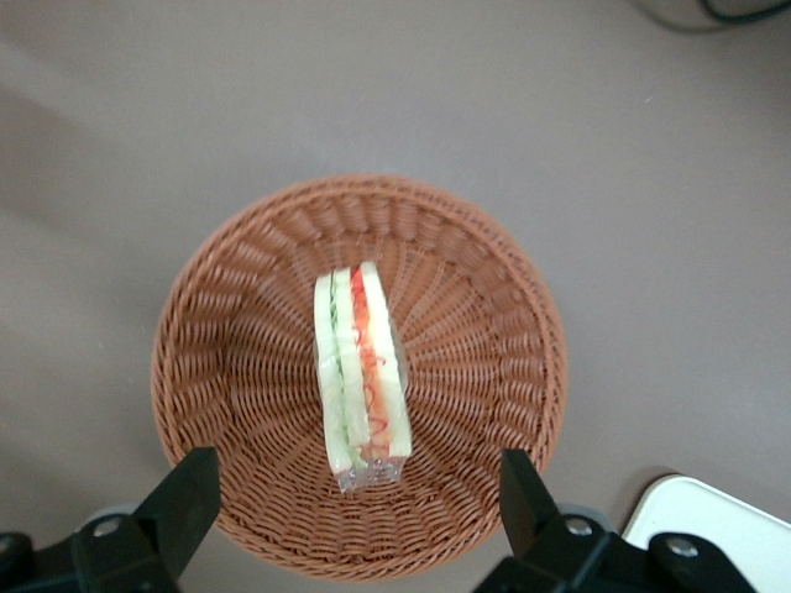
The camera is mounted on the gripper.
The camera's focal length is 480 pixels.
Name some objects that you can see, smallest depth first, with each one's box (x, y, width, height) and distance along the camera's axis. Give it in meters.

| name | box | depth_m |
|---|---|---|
| wrapped sandwich | [314, 262, 98, 230] | 0.296 |
| brown wicker basket | [152, 175, 414, 406] | 0.383 |
| white plastic object | [623, 476, 168, 117] | 0.422 |

